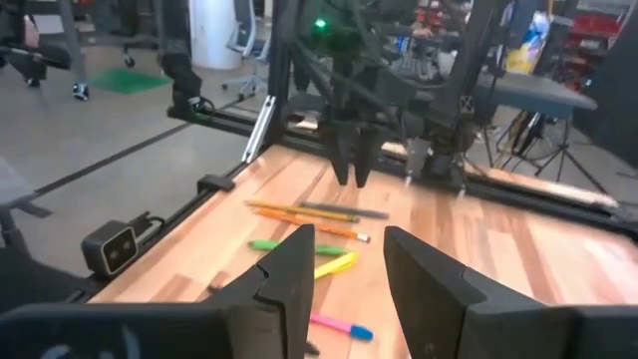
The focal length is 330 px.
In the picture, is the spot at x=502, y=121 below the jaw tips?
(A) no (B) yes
(A) no
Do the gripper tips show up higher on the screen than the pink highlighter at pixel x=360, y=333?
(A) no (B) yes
(B) yes
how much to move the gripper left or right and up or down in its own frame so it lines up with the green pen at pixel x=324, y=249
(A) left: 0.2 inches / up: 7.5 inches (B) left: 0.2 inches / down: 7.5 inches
(B) left: 0.2 inches / down: 7.5 inches
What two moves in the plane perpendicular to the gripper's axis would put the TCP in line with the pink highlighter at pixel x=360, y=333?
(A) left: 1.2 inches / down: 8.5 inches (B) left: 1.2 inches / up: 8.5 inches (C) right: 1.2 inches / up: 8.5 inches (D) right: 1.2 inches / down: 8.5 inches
(D) right: 1.2 inches / down: 8.5 inches
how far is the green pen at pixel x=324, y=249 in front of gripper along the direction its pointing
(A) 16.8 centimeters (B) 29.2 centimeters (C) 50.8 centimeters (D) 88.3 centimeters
(B) 29.2 centimeters
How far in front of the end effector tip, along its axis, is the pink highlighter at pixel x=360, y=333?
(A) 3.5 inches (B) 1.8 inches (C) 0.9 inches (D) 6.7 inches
(D) 6.7 inches
